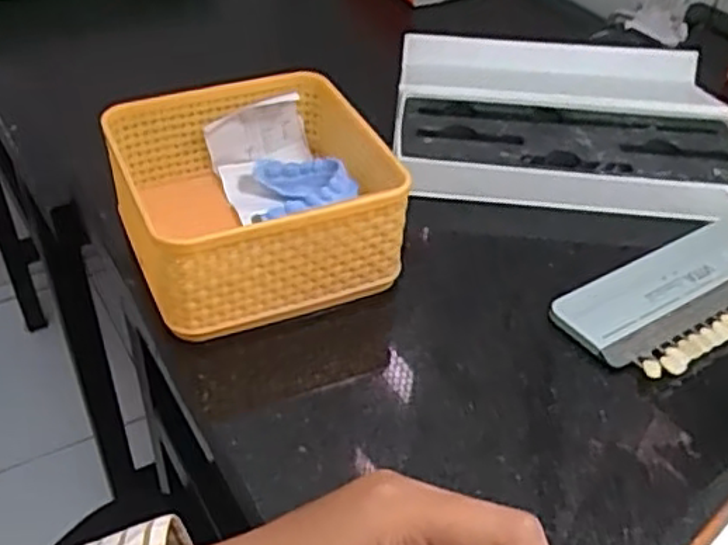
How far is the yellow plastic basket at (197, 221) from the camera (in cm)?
42.7
